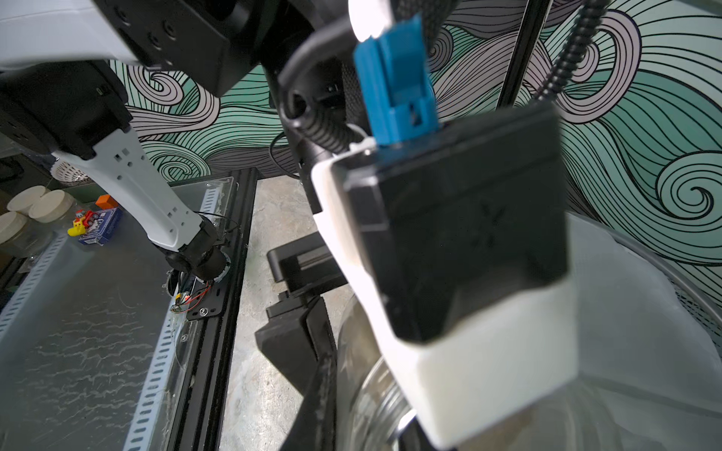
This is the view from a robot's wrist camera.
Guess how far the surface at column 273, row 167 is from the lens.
79.9 cm
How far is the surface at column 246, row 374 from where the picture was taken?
43.1 cm
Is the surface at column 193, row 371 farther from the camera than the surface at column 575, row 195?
no
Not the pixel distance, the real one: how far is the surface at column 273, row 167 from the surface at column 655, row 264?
81.9 cm
